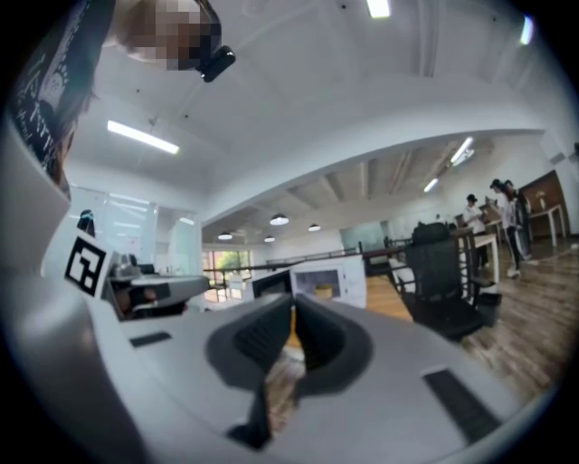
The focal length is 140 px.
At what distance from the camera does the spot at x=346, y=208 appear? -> 17.3 ft.
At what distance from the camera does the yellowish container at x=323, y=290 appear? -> 2.5 ft.
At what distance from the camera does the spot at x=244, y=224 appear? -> 19.0 ft.
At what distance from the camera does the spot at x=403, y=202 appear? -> 13.9 ft.
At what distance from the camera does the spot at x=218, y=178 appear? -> 9.5 ft.
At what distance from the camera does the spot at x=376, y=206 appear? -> 15.5 ft.
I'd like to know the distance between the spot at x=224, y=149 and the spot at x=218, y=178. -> 2.3 ft.
